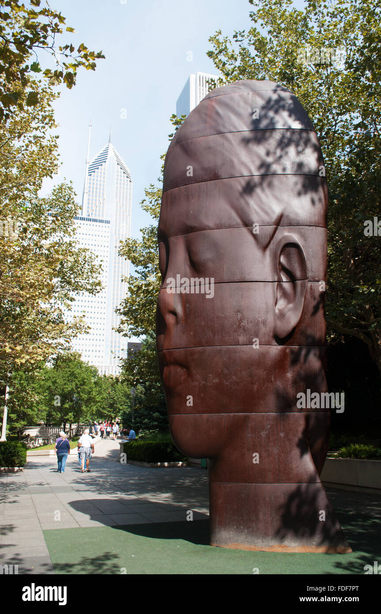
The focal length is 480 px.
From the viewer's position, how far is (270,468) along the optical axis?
22.0ft

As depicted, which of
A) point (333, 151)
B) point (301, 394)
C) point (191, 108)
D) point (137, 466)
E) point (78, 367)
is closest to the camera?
point (301, 394)

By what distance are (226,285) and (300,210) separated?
5.37ft

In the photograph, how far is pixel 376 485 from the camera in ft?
45.3

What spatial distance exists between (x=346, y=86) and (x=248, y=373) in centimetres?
1293

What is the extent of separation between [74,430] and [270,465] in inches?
2217

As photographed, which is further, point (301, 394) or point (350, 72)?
point (350, 72)

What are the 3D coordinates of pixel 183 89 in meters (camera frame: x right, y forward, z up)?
(-0.73, 52.81, 23.92)

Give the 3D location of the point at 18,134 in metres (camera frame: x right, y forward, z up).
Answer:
(-6.00, 16.70, 6.03)

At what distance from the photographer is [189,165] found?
786 centimetres

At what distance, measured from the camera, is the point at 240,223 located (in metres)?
7.31

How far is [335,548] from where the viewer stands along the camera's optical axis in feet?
21.4

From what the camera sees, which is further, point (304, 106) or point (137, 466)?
point (137, 466)

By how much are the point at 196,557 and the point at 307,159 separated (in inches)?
238

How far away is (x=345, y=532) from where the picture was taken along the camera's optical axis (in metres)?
8.33

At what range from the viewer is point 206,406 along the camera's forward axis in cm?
706

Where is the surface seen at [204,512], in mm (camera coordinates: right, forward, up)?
(308, 10438, -4468)

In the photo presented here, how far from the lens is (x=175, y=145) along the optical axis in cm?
824

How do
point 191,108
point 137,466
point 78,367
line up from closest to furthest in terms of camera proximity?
point 137,466, point 191,108, point 78,367

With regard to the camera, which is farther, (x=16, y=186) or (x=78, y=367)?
(x=78, y=367)

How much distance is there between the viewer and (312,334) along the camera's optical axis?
23.7 feet

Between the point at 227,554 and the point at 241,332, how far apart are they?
301 cm
